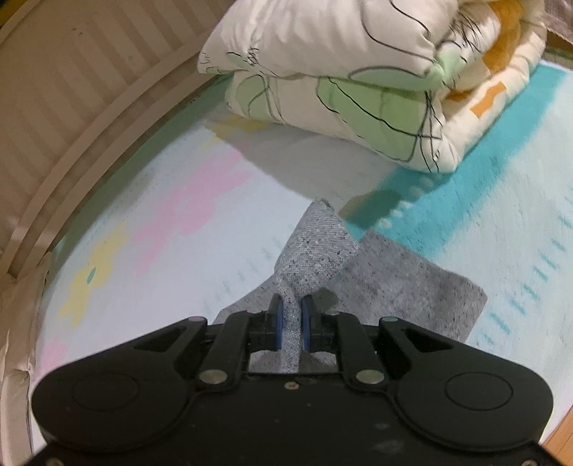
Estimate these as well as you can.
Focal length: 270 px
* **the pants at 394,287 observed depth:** 21.3 centimetres
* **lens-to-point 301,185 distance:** 36.1 centimetres
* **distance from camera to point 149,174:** 74.0 centimetres
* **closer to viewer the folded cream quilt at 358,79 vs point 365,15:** Point 365,15
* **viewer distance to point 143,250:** 46.5 centimetres
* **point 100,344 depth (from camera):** 35.6 centimetres
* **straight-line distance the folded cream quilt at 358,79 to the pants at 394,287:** 18.2 centimetres
